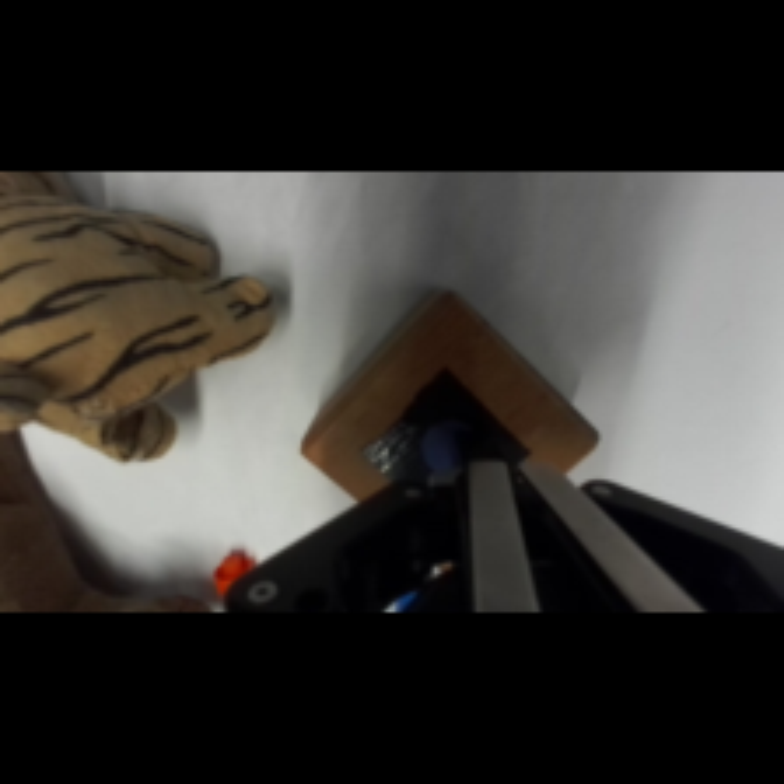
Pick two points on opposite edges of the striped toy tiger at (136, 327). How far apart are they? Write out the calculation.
Actual span ~ 8.9 cm
Edges: (136, 215), (136, 460)
Apparent span = 460 - 215 = 245 px
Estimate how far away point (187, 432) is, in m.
0.208
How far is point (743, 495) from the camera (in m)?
0.214
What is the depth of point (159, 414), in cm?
17.3
